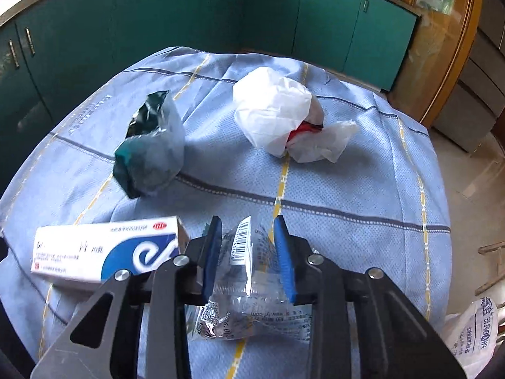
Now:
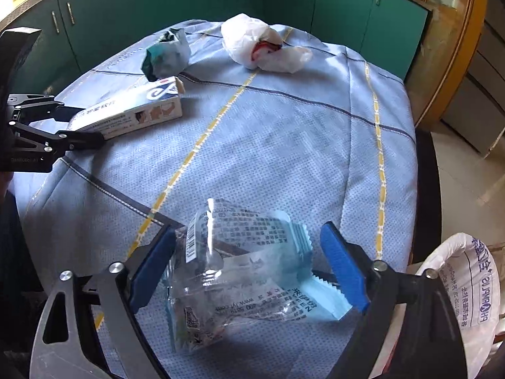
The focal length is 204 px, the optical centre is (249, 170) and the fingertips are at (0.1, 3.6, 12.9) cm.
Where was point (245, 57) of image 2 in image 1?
[274, 145]
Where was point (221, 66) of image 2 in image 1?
[234, 153]
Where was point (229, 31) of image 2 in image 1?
[248, 99]
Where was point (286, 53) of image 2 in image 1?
[329, 134]
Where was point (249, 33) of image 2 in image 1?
[286, 114]
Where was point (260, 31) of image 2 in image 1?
[304, 111]
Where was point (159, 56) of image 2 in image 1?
[139, 156]
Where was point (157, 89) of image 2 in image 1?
[148, 246]
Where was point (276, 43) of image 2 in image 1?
[318, 124]
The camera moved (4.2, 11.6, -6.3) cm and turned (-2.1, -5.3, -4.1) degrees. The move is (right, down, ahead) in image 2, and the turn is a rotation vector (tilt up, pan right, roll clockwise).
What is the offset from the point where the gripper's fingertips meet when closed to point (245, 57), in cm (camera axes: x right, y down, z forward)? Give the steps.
Same point in image 1: (274, 145)
Lens distortion: too large to triangulate
Depth ≈ 22.2 cm
Right of the camera ≈ -0.5 cm
Down from the camera ≈ -13.8 cm
Offset = (right, down, depth) − fingertips = (-0.5, -13.8, 22.2) − (0.1, 3.6, 12.9) = (-0.6, -17.4, 9.3) cm
Between the fingers? no
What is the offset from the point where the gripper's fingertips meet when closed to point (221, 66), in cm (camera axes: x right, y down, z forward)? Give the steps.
Same point in image 1: (234, 153)
Lens distortion: too large to triangulate
Depth ≈ 24.6 cm
Right of the camera ≈ -3.7 cm
Down from the camera ≈ -13.8 cm
Offset = (right, down, depth) − fingertips = (-3.7, -13.8, 24.6) − (0.1, 3.6, 12.9) = (-3.8, -17.4, 11.7) cm
Between the fingers? no
